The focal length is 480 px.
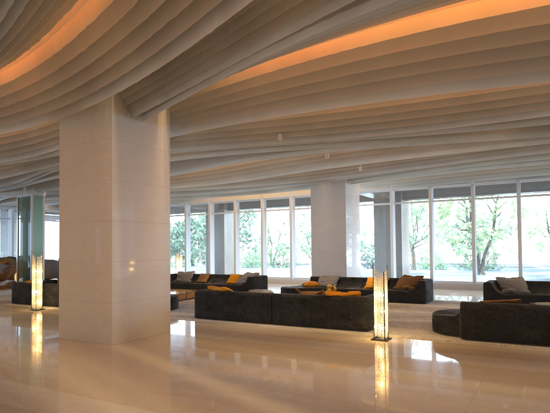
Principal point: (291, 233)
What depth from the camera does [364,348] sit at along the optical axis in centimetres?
676

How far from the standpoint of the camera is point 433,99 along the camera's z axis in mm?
7835

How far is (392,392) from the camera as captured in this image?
4675 mm

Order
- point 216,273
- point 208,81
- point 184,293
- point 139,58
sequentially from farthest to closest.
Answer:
point 216,273 > point 184,293 > point 208,81 > point 139,58

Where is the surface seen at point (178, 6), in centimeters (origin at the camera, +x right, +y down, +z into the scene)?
(-108, -217, 453)

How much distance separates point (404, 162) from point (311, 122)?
4732 mm

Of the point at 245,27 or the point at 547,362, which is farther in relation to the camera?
the point at 547,362

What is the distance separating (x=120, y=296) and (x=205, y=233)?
559 inches

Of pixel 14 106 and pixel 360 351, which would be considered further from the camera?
pixel 14 106

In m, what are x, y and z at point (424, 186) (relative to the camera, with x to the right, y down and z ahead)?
(4.62, -1.63, 16.52)

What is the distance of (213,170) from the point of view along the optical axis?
14.7 meters

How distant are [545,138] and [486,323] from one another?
4825mm

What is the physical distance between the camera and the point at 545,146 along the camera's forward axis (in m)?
10.5

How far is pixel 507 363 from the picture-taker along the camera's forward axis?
5801mm

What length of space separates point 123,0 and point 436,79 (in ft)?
12.9

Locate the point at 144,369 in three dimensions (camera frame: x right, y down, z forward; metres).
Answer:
(-1.75, 1.62, 5.68)

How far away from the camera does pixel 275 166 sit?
13.3 m

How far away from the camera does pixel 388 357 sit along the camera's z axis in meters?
6.15

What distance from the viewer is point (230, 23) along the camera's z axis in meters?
5.12

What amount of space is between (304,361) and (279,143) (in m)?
4.85

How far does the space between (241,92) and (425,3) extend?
3512 mm

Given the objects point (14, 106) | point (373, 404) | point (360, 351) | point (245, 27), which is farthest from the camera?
point (14, 106)

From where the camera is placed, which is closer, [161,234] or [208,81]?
[208,81]
